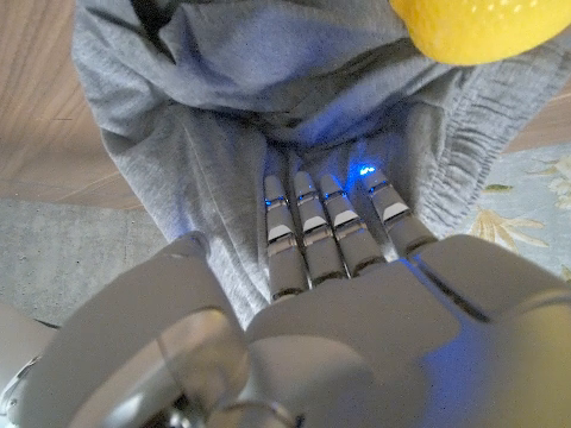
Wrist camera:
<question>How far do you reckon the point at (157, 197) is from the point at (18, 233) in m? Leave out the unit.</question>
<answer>0.851</answer>
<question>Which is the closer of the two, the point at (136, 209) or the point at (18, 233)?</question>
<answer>point at (18, 233)</answer>
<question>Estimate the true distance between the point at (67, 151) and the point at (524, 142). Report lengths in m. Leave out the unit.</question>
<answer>0.641</answer>
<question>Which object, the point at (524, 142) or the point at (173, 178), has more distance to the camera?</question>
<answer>point at (524, 142)</answer>
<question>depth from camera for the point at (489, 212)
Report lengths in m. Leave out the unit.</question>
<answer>0.409</answer>
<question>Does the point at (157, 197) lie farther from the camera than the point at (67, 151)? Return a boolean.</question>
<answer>False</answer>
